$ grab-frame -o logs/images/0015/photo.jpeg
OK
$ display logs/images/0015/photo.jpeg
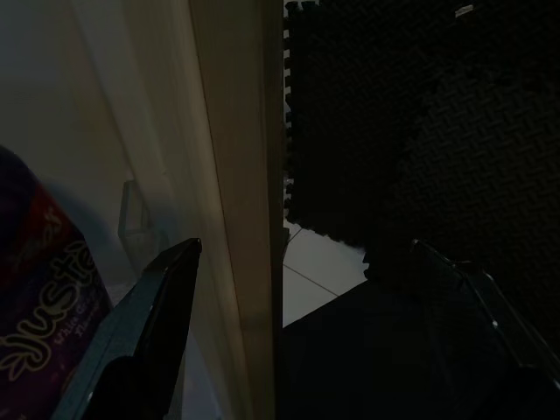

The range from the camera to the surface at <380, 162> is 86.5 cm.
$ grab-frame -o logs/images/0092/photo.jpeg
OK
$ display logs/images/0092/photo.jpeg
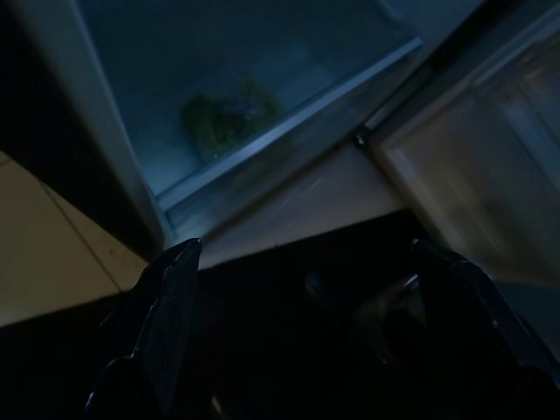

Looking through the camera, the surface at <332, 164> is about 84.5 cm away.
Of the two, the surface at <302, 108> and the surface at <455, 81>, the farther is the surface at <455, 81>.
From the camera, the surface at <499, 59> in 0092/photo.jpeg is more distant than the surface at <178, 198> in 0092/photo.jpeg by 10.5 cm.
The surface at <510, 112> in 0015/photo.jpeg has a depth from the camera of 66.9 cm.
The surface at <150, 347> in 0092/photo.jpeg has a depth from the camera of 7.0 cm.
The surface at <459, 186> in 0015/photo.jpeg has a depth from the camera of 76.4 cm.
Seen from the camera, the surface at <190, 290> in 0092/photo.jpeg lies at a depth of 10.2 cm.
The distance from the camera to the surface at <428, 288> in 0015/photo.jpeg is 10.3 cm.
